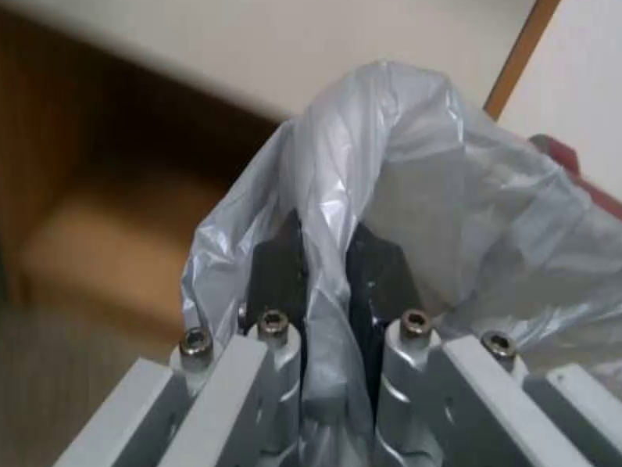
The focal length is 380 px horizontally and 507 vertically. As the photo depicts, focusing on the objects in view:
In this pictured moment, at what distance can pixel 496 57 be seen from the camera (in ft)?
0.820

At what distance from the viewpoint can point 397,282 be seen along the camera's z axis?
11.0 centimetres

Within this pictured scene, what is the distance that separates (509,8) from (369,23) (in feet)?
0.272

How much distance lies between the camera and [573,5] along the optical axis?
530 mm

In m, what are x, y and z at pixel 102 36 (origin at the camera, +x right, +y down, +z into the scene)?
(-0.146, -0.104, 0.259)

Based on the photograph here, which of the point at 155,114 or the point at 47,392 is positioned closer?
the point at 47,392

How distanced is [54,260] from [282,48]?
1.029 ft

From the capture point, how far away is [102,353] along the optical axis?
42.4cm

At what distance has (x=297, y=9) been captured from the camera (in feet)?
0.788

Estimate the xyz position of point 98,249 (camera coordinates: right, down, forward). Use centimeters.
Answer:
(-24.1, 1.3, 41.8)

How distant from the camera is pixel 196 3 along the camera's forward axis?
241 mm

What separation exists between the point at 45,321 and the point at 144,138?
0.235 meters

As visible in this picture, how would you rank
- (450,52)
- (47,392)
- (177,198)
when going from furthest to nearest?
1. (177,198)
2. (47,392)
3. (450,52)

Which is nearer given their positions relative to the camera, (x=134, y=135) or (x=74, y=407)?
(x=74, y=407)

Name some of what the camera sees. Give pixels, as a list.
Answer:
- bag (416, 170)

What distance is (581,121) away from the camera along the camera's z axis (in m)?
0.599

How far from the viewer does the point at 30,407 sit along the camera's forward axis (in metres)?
0.373

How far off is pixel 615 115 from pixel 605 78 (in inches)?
1.99
